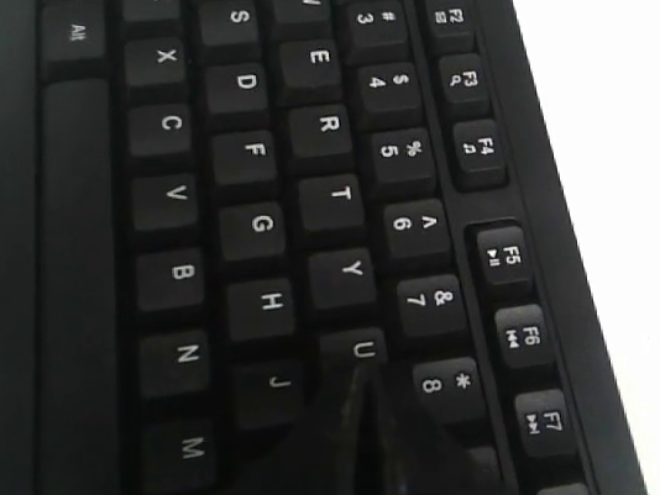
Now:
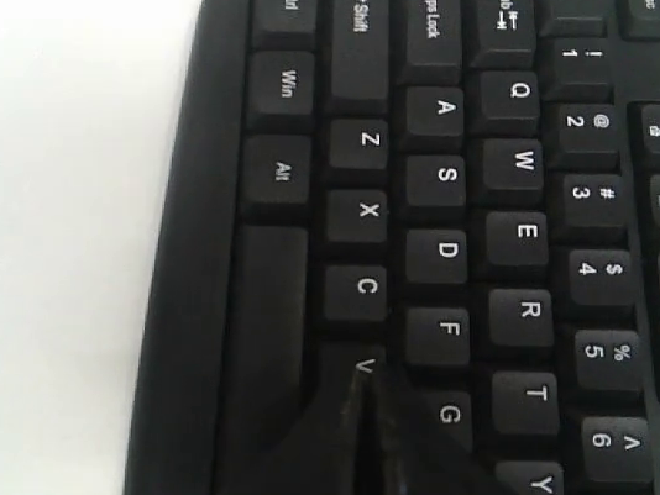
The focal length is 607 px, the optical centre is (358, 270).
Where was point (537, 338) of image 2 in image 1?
[337, 147]
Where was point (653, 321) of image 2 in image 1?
[442, 120]
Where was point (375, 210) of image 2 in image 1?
[173, 55]
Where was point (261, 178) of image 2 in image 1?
[57, 40]
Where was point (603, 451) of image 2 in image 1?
[405, 232]
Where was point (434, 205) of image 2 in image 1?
[230, 44]
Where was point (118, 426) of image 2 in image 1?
out of view
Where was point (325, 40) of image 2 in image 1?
out of view
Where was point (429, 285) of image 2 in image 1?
[232, 115]
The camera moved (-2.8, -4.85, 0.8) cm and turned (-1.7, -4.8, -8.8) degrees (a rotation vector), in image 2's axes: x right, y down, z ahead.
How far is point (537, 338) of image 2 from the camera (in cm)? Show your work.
Same point in image 1: (337, 147)
Lens distortion: small
Without the rotation = (337, 147) rotated by (1.7, 4.8, 8.8) degrees = (408, 130)
Parallax in y = 130 - 338 = -208 px
Pixels from centre = 130 - 270 = -140 px
Depth = (focal length × move down - pixels from centre × move ahead) / parallax = (607 × (-4.85) - (-140) × 0.8) / (-208) = (-2943.95 - (-112)) / (-208) = -2831.95 / (-208) = 13.6 cm
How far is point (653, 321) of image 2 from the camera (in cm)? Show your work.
Same point in image 1: (442, 120)
Lens distortion: small
Without the rotation = (442, 120) rotated by (1.7, 4.8, 8.8) degrees = (519, 117)
Parallax in y = 117 - 321 = -204 px
Pixels from centre = 117 - 270 = -153 px
Depth = (focal length × move down - pixels from centre × move ahead) / parallax = (607 × (-4.85) - (-153) × 0.8) / (-204) = (-2943.95 - (-122.4)) / (-204) = -2821.55 / (-204) = 13.8 cm
